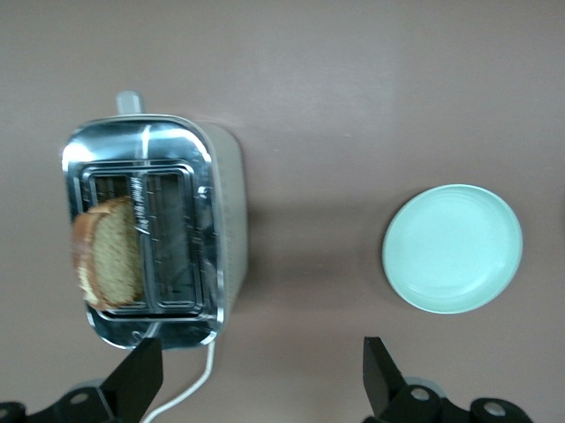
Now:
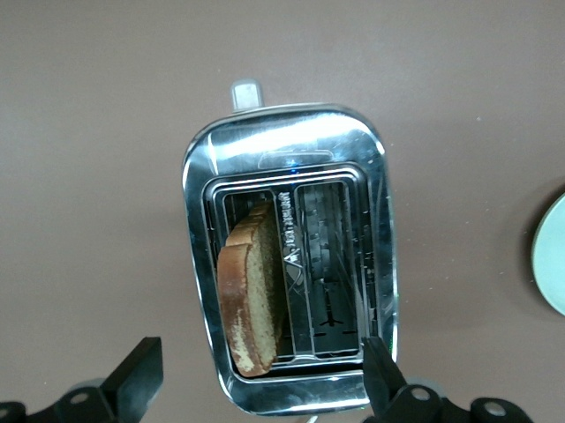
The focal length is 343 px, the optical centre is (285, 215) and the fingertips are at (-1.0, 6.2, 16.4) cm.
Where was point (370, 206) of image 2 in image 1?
[197, 193]
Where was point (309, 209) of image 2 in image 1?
[159, 192]
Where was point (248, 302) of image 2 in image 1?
[92, 252]
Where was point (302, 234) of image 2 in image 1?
[152, 210]
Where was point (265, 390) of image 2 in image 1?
[122, 327]
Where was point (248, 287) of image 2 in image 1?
[95, 242]
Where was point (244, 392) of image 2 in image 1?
[107, 328]
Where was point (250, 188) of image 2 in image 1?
[112, 172]
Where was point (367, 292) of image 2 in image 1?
[196, 257]
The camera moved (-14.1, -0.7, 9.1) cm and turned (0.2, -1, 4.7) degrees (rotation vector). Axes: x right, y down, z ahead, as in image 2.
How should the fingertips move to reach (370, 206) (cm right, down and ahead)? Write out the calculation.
Match in image 1: (197, 193)
Lens distortion: small
With the camera's turn undone = (197, 193) rotated by (-0.2, 1, -4.7) degrees = (202, 201)
Shift in x = 202 − 370 = -168 px
Pixels from centre = 202 − 285 = -83 px
Depth = (focal length × move right − pixels from centre × move ahead) / shift = (343 × (-14.1) − (-83) × 9.1) / (-168) = (-4836.3 − (-755.3)) / (-168) = -4081 / (-168) = 24.3 cm
Right of the camera = (x − centre x) × depth / focal length = (370 − 285) × 24.3 / 343 = 6.0 cm
Down from the camera = (y − centre y) × depth / focal length = (206 − 215) × 24.3 / 343 = -0.6 cm
From the fingertips = (right, down, depth) − fingertips = (6.0, -0.6, 24.3) − (-1.0, 6.2, 16.4) = (7.0, -6.8, 7.9) cm
Between the fingers? no
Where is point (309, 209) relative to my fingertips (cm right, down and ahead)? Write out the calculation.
Match in image 1: (159, 192)
Lens distortion: small
With the camera's turn undone = (159, 192) rotated by (-0.2, 1, -4.7) degrees = (164, 203)
Shift in x = 164 − 309 = -145 px
Pixels from centre = 164 − 285 = -121 px
Depth = (focal length × move right − pixels from centre × move ahead) / shift = (343 × (-14.1) − (-121) × 9.1) / (-145) = (-4836.3 − (-1101.1)) / (-145) = -3735.2 / (-145) = 25.8 cm
Right of the camera = (x − centre x) × depth / focal length = (309 − 285) × 25.8 / 343 = 1.8 cm
Down from the camera = (y − centre y) × depth / focal length = (209 − 215) × 25.8 / 343 = -0.5 cm
From the fingertips = (right, down, depth) − fingertips = (1.8, -0.5, 25.8) − (-1.0, 6.2, 16.4) = (2.8, -6.7, 9.4) cm
Between the fingers? no
